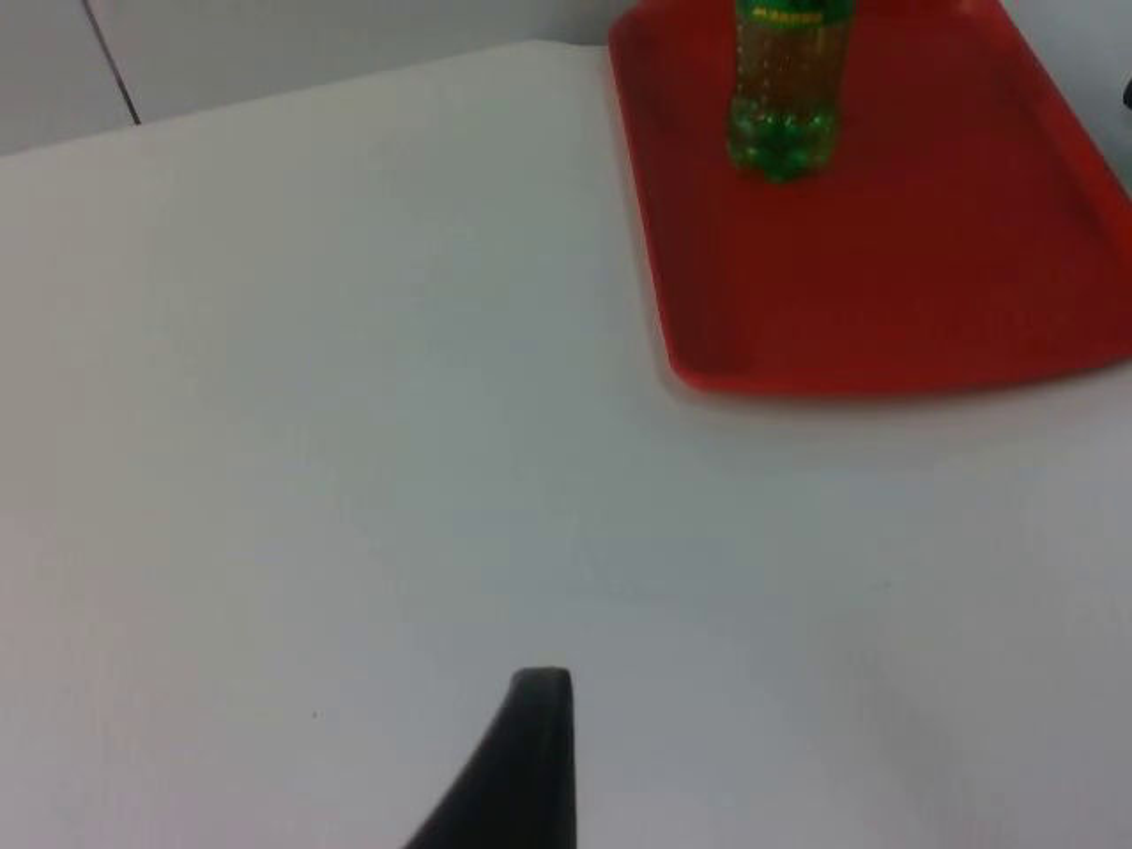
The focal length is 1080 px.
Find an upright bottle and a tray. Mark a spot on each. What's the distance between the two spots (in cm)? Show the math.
Upright bottle: pixel (787, 91), depth ≈ 58.4 cm
Tray: pixel (885, 338), depth ≈ 53.9 cm
Difference across the image ≈ 14.2 cm
Depth difference = 58.4 - 53.9 = 4.5 cm
Straight-line distance = √(difference across the image² + depth difference²) = √(14.2² + 4.5²) = 14.9 cm
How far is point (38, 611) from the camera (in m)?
0.473
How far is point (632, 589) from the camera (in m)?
0.459
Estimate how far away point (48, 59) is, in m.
0.661
